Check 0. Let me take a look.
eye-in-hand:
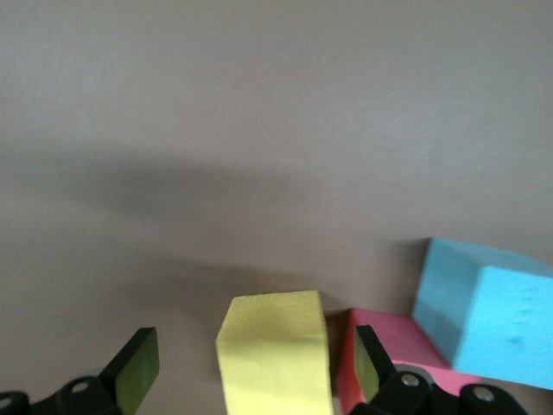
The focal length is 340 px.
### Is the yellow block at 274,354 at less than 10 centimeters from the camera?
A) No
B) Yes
A)

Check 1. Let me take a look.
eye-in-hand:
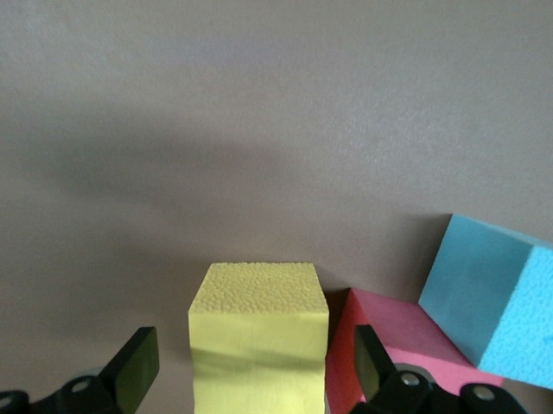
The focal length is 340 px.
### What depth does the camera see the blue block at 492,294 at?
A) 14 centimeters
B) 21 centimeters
A)

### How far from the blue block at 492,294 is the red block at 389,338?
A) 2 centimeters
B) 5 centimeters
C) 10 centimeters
B)

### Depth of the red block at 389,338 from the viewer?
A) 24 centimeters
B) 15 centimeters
B)

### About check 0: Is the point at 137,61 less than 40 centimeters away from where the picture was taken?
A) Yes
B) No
A)

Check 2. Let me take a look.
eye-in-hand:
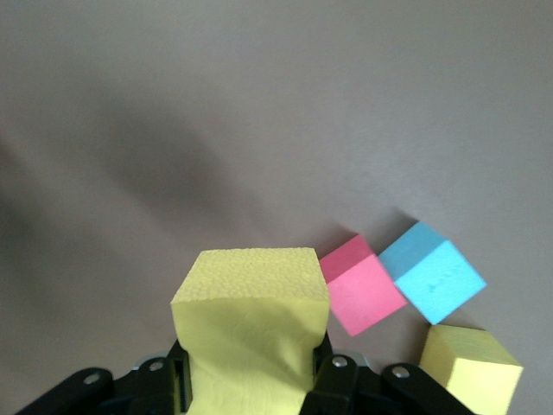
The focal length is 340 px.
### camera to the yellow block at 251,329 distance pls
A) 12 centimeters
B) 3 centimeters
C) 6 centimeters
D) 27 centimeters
A)

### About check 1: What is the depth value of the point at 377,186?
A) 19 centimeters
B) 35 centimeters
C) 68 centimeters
A)

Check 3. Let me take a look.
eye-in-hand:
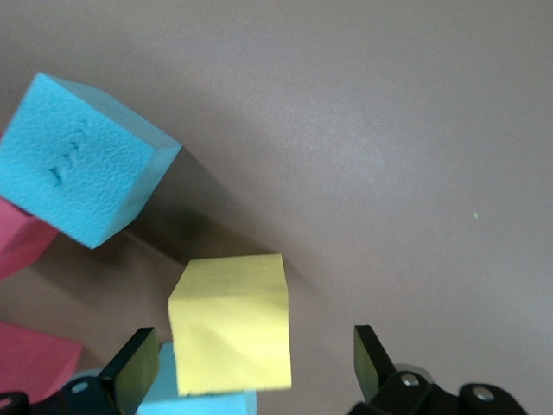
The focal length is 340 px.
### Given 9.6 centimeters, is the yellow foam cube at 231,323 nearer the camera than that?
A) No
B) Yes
A)

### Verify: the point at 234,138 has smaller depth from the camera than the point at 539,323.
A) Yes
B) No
A)

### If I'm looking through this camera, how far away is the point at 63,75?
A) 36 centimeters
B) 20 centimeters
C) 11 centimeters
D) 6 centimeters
B)

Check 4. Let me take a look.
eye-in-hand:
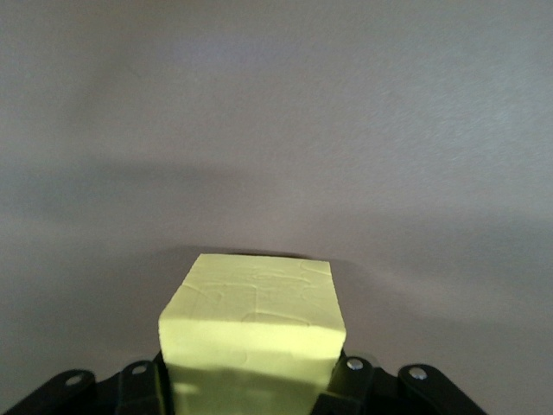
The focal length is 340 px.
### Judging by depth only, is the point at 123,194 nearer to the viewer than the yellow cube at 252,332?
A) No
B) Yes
A)

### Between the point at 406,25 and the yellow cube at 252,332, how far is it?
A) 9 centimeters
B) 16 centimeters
B)

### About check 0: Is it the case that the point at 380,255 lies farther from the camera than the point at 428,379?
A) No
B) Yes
B)

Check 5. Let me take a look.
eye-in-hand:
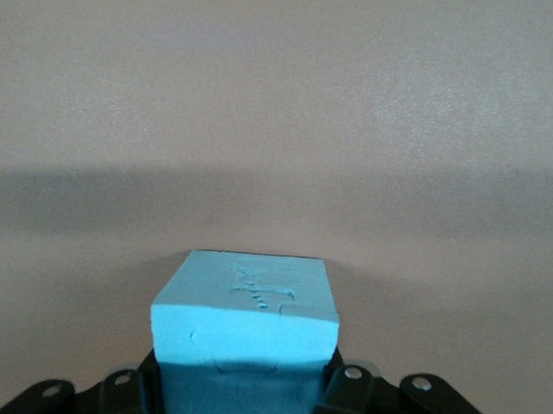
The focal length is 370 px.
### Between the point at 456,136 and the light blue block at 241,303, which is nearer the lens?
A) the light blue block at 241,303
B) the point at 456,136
A)

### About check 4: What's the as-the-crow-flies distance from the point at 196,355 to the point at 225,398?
2 centimeters

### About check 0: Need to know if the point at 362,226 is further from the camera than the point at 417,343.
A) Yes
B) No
A)

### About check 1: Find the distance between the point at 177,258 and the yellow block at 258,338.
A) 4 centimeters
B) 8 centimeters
B)

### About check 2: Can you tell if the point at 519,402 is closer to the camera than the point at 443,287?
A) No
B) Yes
A)

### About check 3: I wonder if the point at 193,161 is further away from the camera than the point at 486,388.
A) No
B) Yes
B)

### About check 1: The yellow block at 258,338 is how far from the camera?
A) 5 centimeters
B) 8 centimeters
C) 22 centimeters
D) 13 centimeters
D)

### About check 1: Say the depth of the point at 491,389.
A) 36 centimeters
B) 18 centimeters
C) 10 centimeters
C)

